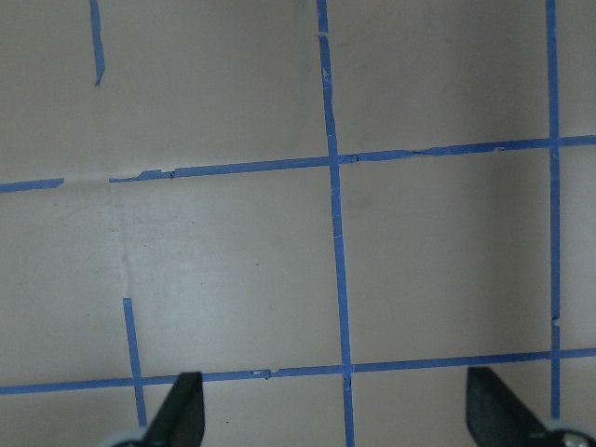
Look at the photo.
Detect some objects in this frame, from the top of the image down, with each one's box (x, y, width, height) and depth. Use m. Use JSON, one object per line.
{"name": "blue tape strip", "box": [89, 0, 16, 86], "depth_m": 0.463}
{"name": "blue tape strip", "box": [546, 0, 15, 418], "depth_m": 0.464}
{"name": "blue tape strip", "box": [317, 0, 38, 447], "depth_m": 0.461}
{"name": "blue tape strip", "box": [0, 178, 64, 16], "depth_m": 0.485}
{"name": "blue tape strip", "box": [123, 298, 24, 129], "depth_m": 0.510}
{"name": "blue tape strip", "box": [560, 348, 36, 11], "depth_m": 0.492}
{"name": "blue tape strip", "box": [142, 365, 201, 21], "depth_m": 0.506}
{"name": "blue tape strip", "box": [0, 378, 133, 17], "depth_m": 0.511}

